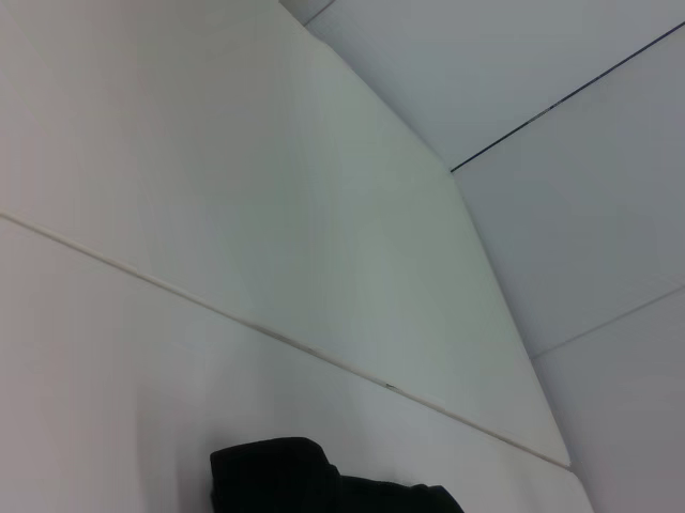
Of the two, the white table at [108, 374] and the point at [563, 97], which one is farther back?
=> The point at [563, 97]
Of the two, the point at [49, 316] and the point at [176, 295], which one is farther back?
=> The point at [176, 295]
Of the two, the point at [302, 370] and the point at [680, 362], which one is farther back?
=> The point at [680, 362]
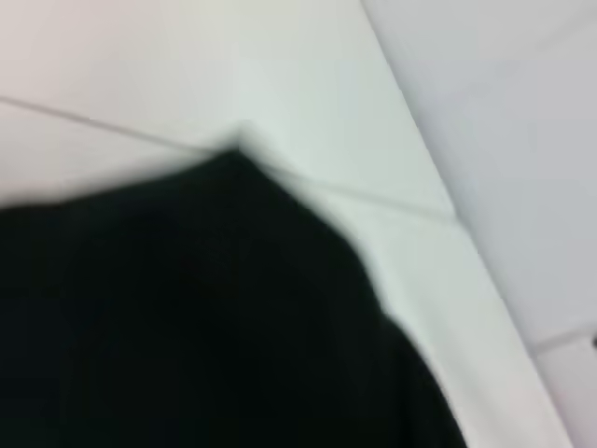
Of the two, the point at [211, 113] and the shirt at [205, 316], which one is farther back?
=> The point at [211, 113]
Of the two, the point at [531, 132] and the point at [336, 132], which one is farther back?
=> The point at [531, 132]
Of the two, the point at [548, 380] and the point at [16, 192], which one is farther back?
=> The point at [548, 380]
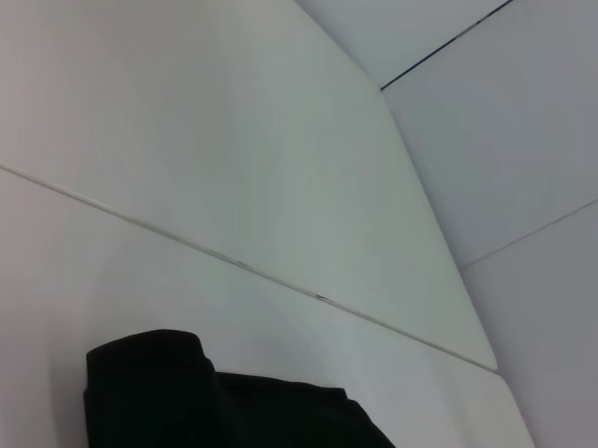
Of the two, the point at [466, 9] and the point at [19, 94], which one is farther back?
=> The point at [466, 9]
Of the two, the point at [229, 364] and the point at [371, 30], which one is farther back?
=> The point at [371, 30]
